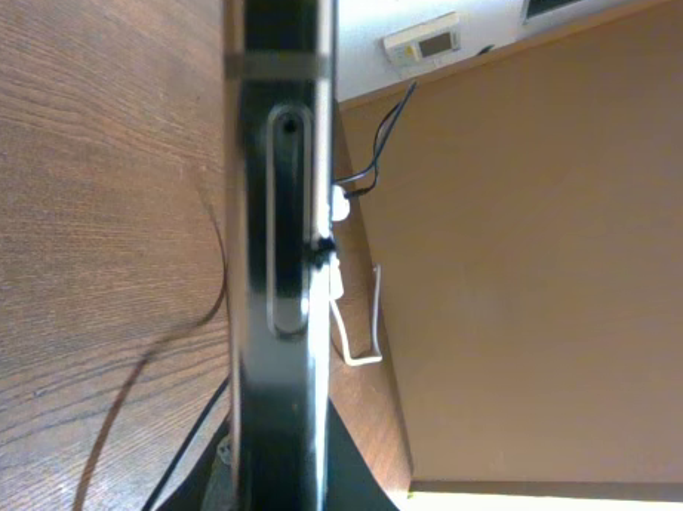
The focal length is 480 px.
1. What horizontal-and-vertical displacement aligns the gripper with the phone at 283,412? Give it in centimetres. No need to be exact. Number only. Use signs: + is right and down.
(0, -3)
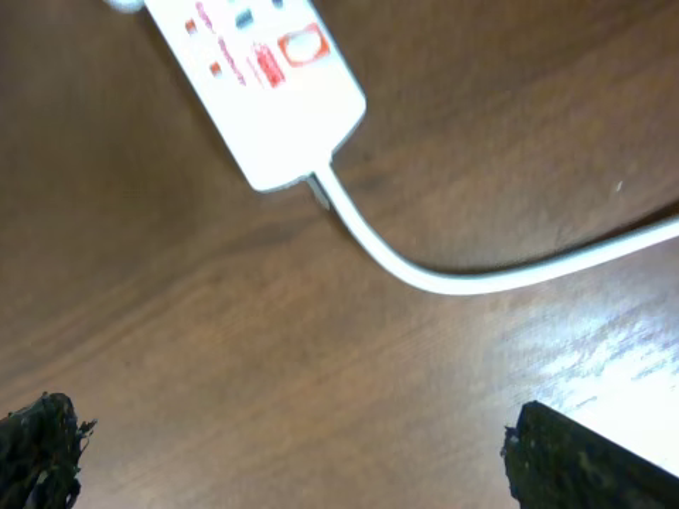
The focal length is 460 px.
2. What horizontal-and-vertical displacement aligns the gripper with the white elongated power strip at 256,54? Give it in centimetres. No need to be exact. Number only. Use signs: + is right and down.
(-2, -7)
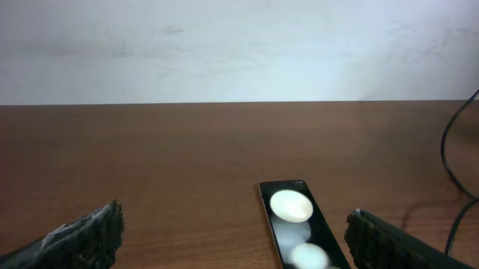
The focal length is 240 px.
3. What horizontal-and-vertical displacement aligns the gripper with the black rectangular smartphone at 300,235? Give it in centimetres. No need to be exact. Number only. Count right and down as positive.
(7, 16)
